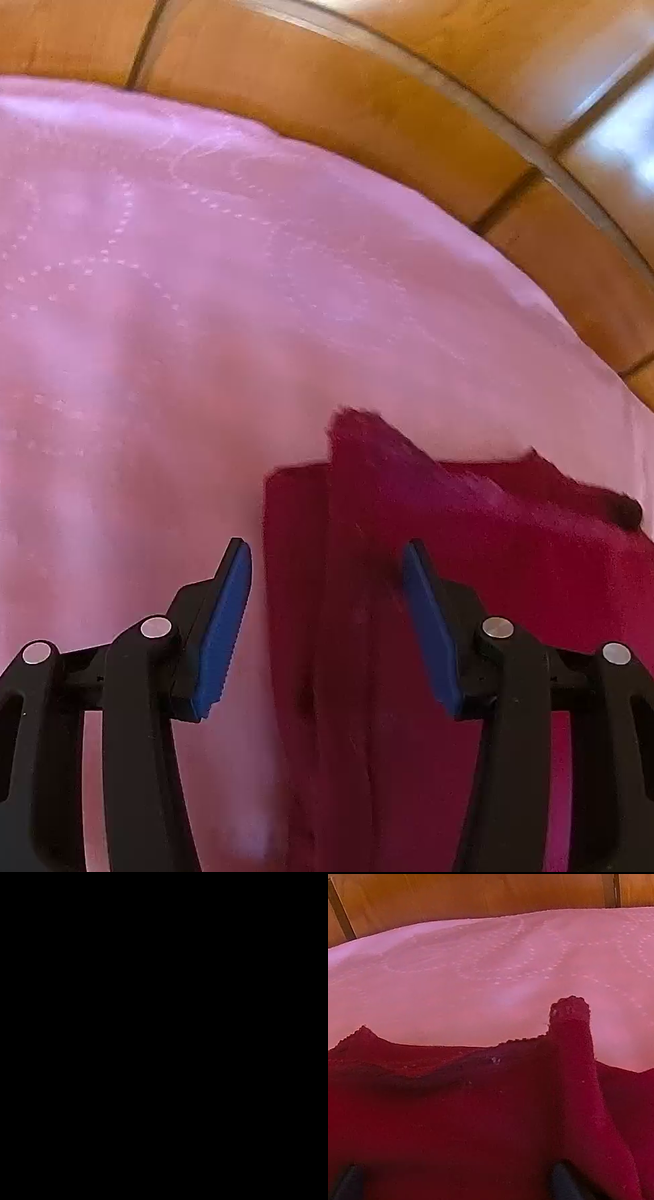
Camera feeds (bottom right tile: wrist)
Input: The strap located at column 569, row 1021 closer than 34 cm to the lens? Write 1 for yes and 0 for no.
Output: 1
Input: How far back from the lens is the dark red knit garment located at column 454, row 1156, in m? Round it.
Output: About 0.12 m.
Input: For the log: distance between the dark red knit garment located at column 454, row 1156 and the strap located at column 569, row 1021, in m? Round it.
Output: About 0.08 m.
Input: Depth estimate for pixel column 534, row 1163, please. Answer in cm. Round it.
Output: About 12 cm.
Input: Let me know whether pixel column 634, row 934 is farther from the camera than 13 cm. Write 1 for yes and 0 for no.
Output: 1
